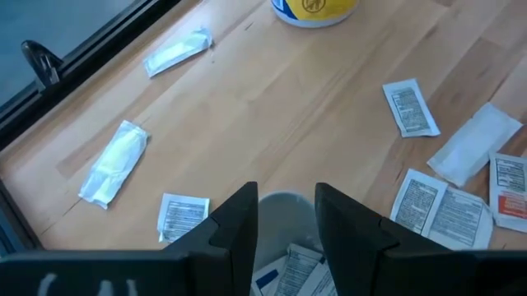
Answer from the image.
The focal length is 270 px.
Query: How long do you think the thin white packet located at <173, 53> is? Tell me briefly.
Result: 8.8 cm end to end.
Query: I want to know how far the thin white packet located at <173, 53> is from the camera. Answer in a sentence.
Result: I'd estimate 31.6 cm.
